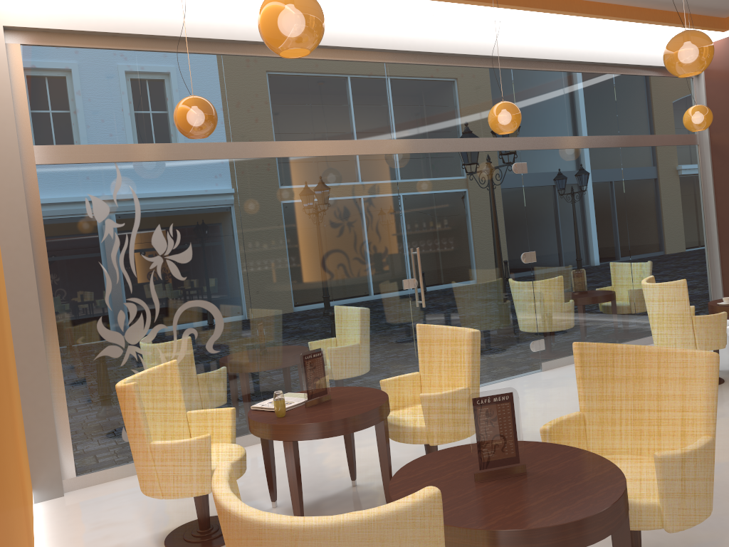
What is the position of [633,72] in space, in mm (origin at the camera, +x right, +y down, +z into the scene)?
(3387, -2528, 7937)

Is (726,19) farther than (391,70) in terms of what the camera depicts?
Yes

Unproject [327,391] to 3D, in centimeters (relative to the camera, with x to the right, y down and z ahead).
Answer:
(-23, 74, 396)

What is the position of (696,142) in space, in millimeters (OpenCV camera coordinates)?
(4475, -1770, 8506)

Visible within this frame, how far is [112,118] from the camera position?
16.5 feet

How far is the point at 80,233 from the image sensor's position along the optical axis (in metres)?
4.90

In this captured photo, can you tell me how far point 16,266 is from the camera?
4616 mm

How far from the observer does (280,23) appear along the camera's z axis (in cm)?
268

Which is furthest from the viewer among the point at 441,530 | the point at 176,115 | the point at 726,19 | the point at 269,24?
the point at 726,19

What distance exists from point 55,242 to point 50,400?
3.90ft

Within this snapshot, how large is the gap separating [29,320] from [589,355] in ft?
12.8

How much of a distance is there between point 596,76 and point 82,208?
598cm

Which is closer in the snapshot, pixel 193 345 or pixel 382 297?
pixel 193 345

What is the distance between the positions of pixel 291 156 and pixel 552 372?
3.75m

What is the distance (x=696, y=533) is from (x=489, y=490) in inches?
62.0

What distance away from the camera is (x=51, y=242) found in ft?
15.8

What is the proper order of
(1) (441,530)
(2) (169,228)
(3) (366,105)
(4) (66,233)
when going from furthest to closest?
1. (3) (366,105)
2. (2) (169,228)
3. (4) (66,233)
4. (1) (441,530)

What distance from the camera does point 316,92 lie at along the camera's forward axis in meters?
5.87

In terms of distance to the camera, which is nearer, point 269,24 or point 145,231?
point 269,24

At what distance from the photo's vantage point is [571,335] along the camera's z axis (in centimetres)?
736

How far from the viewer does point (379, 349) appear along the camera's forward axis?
614 centimetres

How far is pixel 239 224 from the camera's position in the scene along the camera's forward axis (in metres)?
5.50

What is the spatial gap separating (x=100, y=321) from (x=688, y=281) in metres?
7.25
